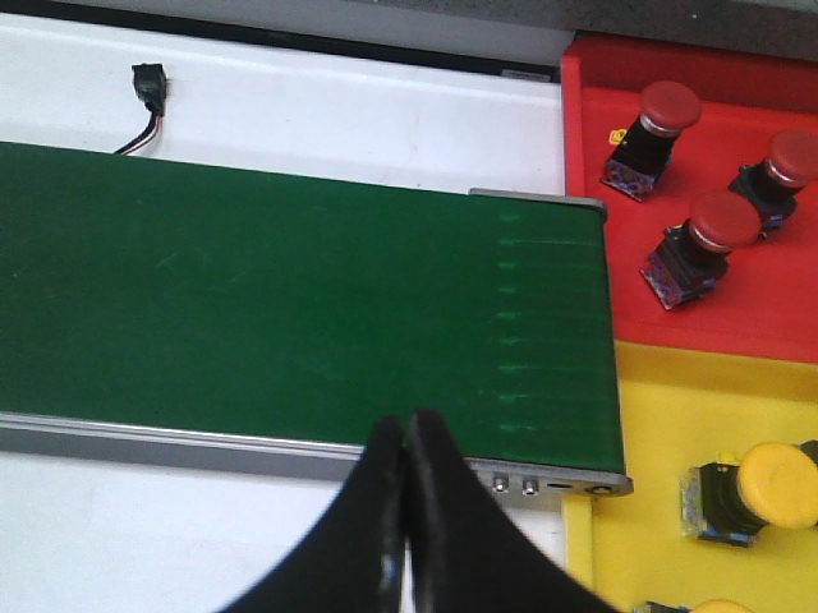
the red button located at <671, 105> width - 35 mm
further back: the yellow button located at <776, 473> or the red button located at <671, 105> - The red button
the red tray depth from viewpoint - 405 mm
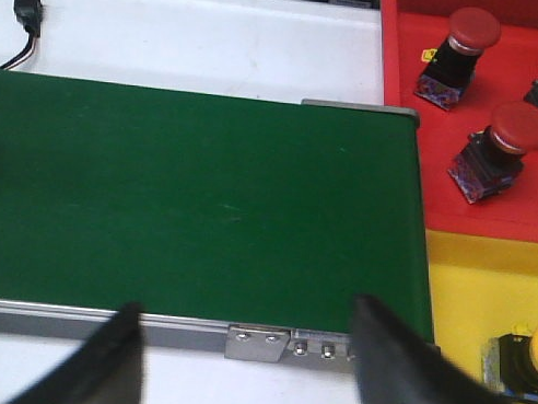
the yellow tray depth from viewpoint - 372 mm
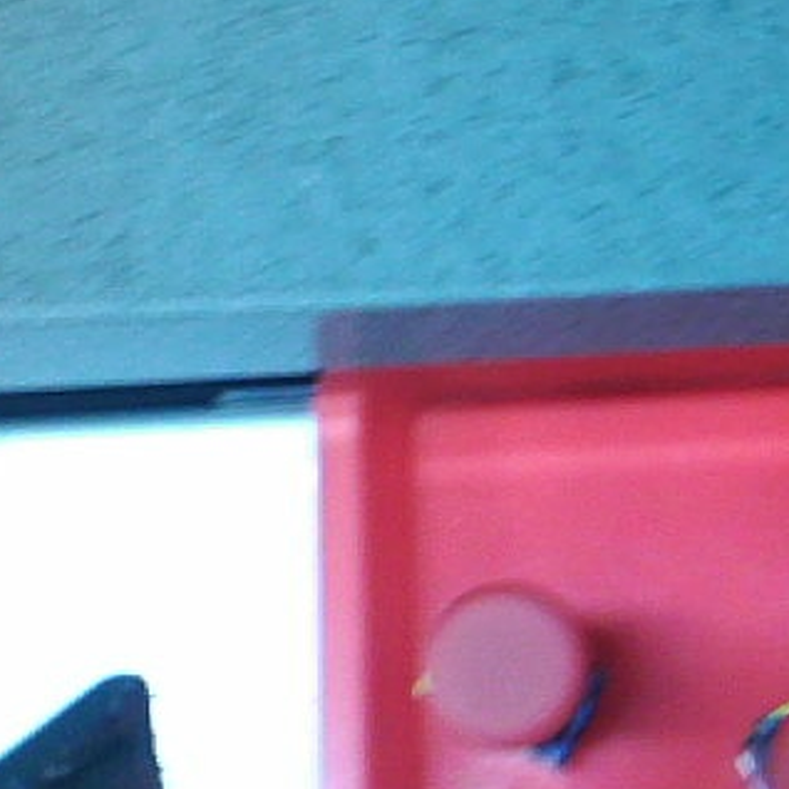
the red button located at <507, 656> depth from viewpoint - 274 mm
